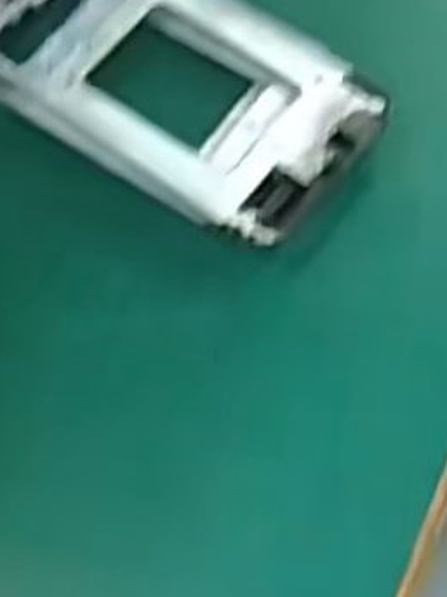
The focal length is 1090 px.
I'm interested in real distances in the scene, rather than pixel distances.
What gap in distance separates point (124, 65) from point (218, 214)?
2.97 inches

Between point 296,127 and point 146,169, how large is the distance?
5.5cm

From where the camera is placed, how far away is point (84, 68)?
40.1 centimetres

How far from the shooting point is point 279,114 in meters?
0.386

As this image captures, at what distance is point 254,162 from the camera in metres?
0.377

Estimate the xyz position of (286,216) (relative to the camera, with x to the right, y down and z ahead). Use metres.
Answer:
(0.021, -0.028, 0.370)

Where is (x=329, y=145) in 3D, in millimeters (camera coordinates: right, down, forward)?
(37, -54, 376)

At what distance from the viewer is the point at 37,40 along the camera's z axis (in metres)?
0.413

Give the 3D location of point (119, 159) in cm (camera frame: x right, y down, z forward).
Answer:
(-3.8, -5.0, 38.9)

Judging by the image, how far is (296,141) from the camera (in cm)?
37.6

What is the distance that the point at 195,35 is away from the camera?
0.404 metres

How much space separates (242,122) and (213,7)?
51mm

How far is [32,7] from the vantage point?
41.5 centimetres

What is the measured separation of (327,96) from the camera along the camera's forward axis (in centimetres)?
38.2

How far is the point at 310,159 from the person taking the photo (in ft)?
1.222
